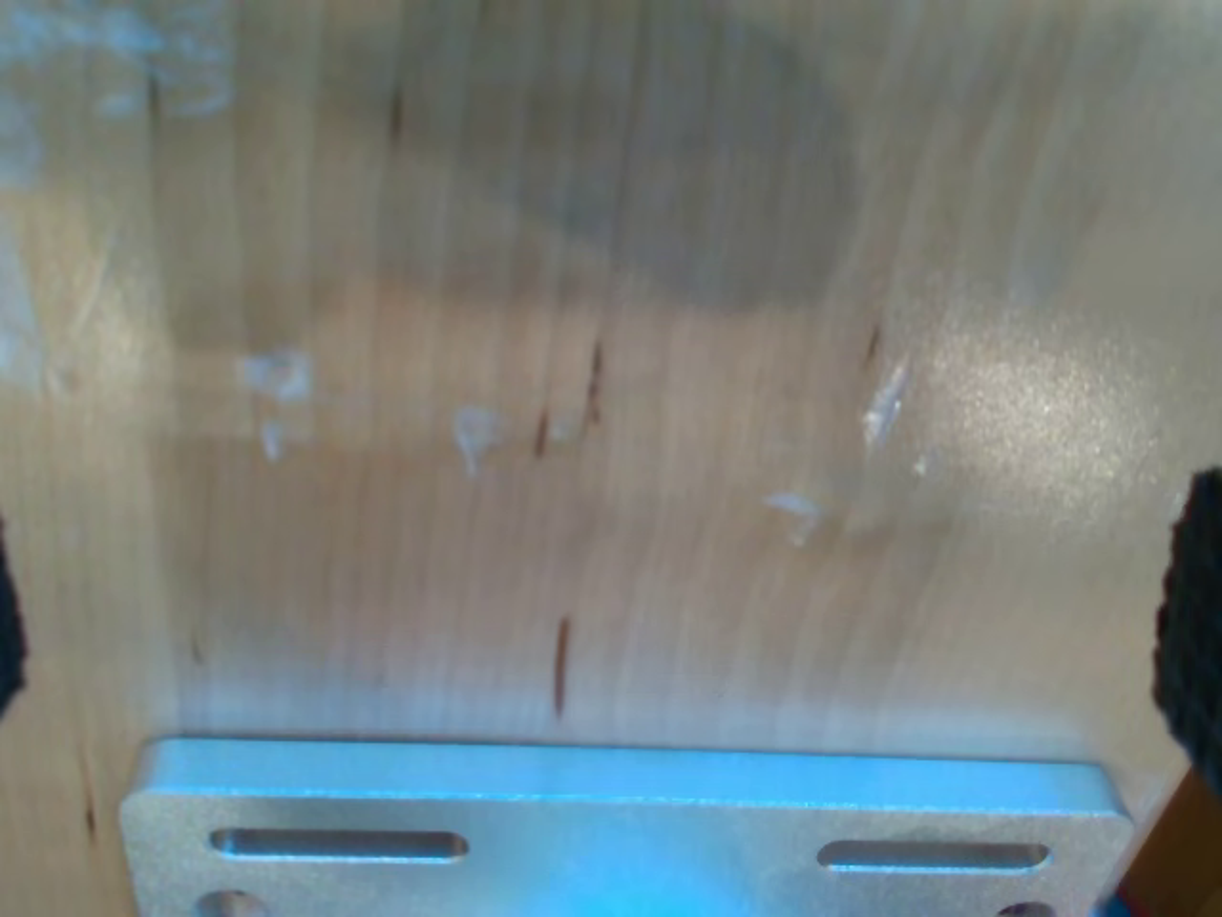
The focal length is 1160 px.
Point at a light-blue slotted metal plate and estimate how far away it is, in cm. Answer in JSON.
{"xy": [629, 810], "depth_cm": 15.7}
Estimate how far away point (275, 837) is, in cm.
15.7
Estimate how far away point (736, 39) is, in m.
0.108
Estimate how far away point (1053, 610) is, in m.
0.151
